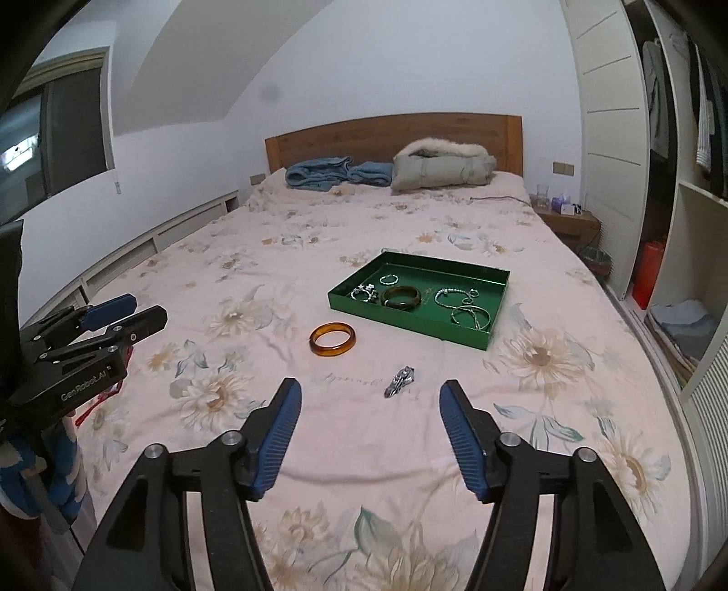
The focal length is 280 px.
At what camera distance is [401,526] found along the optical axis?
0.678ft

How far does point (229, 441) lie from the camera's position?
2.69 inches

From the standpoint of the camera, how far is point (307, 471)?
265 mm

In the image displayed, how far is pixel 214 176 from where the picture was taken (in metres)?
1.924

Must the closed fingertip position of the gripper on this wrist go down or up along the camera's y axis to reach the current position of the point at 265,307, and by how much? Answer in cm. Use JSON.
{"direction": "up", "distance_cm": 4.2}

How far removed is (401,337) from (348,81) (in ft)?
6.392

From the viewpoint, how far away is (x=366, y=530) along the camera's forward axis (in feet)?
0.680

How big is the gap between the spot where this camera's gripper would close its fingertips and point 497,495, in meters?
0.082

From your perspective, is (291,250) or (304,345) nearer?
(304,345)

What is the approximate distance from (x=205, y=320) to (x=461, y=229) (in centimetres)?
77.9

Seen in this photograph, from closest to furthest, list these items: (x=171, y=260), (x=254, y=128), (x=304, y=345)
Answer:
(x=304, y=345) → (x=171, y=260) → (x=254, y=128)

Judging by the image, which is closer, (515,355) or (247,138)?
(515,355)

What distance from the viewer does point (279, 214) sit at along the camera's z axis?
4.463 feet

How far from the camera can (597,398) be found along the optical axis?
0.266 metres

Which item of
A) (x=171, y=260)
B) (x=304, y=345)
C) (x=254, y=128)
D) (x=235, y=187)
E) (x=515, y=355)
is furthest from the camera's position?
(x=235, y=187)

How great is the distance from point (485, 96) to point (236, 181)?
214.1 cm

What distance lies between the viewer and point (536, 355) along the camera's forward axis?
0.355 metres

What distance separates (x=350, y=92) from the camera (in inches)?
59.89

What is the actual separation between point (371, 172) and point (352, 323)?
130.5cm

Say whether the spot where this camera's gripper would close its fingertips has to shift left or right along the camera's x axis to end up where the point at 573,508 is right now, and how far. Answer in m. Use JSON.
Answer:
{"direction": "right", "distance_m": 0.049}

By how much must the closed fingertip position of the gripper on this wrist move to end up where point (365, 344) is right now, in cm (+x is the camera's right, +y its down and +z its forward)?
(-1.0, 1.8, 31.1)

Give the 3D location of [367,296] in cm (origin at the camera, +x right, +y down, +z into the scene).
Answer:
(-0.6, -2.6, 55.5)

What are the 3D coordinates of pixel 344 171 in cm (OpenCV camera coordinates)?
(-15.7, -82.5, 152.8)

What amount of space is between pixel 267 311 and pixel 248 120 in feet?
7.138

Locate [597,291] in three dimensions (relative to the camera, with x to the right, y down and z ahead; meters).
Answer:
(0.507, -0.042, 0.474)

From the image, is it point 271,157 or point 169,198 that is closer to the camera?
point 169,198

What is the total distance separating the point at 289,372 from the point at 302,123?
2035 millimetres
